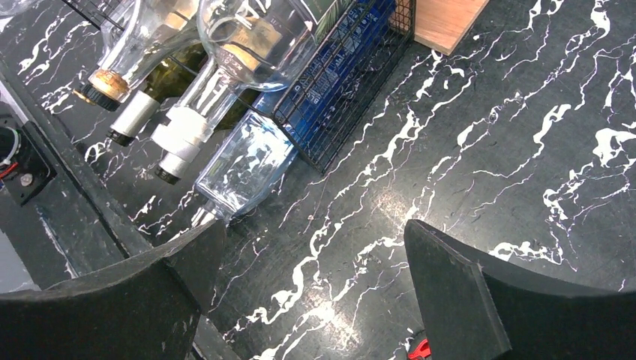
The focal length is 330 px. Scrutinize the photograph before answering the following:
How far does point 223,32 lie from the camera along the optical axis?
0.222 metres

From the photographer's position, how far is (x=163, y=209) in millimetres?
415

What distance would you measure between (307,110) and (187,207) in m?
0.205

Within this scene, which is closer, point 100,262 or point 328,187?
point 328,187

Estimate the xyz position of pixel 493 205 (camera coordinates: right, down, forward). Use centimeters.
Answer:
(17.6, 2.2, 32.4)

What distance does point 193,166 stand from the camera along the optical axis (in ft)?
1.381

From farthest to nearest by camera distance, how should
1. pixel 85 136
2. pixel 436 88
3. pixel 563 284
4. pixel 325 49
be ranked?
pixel 85 136 > pixel 436 88 > pixel 325 49 > pixel 563 284

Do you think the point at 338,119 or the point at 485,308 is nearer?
the point at 485,308

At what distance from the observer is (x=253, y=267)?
1.205 feet

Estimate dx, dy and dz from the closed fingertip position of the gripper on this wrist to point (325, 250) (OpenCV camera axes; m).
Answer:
(0.009, 0.053, 0.204)

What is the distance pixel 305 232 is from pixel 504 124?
0.794ft

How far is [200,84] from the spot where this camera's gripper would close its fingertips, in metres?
0.153

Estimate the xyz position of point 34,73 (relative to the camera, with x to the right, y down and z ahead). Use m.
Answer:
(-0.481, -0.186, 0.544)

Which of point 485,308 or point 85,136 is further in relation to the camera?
point 85,136

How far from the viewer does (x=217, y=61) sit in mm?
233

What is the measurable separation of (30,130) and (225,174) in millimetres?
422

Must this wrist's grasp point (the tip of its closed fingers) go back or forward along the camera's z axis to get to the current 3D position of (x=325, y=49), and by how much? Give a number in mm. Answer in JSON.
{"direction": "forward", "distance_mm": 102}

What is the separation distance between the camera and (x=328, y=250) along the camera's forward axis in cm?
35.2

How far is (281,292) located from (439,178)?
0.210 metres

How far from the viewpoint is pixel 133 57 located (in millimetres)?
270

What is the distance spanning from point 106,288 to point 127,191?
42.2cm

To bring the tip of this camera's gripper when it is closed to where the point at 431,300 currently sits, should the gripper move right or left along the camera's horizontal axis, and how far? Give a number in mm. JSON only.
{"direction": "right", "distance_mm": 42}

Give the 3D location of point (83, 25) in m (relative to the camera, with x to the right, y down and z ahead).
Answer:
(-0.397, -0.268, 0.543)

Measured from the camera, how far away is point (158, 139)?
9.03 inches

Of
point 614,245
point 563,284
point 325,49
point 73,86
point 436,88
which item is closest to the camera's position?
point 563,284

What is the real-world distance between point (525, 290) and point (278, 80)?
0.714 feet

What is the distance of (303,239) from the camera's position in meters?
0.362
